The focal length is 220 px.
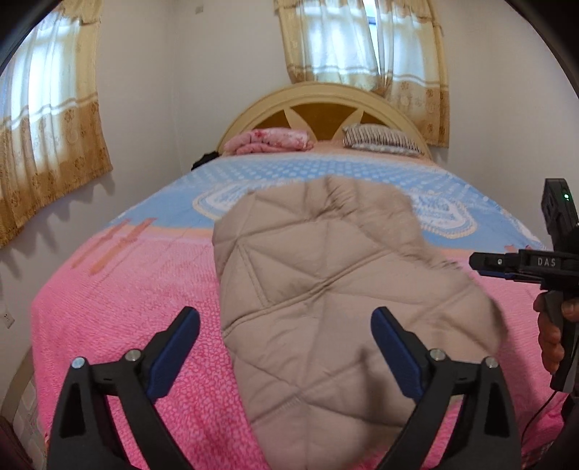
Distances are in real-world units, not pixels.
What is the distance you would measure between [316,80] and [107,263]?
1.934 m

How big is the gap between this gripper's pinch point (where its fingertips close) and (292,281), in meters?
0.059

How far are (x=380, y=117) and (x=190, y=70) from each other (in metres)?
1.835

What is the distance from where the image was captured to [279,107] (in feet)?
5.255

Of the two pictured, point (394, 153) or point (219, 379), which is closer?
point (219, 379)

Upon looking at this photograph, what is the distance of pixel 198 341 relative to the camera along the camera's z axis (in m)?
0.243

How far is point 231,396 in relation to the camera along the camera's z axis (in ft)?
0.602

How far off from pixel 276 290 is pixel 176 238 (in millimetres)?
378

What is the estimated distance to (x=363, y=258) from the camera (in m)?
0.194

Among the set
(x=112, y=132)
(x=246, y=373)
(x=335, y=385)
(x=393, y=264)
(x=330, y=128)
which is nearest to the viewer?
(x=335, y=385)

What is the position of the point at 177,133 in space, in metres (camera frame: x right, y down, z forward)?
(-1.098, -1.171, 1.884)

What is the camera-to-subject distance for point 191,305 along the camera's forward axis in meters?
0.297

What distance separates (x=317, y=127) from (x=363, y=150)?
49.2 centimetres

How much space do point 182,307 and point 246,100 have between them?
1954 millimetres

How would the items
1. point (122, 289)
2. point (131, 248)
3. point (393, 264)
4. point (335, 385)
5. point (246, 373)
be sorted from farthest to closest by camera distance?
point (131, 248) > point (122, 289) > point (393, 264) > point (246, 373) > point (335, 385)

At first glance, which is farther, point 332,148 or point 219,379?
point 332,148

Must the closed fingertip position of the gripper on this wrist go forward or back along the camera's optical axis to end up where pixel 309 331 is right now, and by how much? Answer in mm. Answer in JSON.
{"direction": "forward", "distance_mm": 21}

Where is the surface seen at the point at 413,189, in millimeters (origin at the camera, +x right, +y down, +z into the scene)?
(486, -212, 703)

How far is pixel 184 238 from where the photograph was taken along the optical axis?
1.540ft

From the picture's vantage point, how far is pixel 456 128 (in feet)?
4.440

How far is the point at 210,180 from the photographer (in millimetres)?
870

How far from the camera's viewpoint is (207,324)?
0.267m

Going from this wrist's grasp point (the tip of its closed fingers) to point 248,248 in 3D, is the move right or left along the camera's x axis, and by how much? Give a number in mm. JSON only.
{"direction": "left", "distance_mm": 35}

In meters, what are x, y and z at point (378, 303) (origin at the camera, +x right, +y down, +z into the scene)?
(0.072, 0.044, 0.153)

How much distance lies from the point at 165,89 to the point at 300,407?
246.7 cm

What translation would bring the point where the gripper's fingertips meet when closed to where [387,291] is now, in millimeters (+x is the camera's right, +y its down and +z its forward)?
(83, 1, 29)

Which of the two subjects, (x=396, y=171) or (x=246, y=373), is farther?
(x=396, y=171)
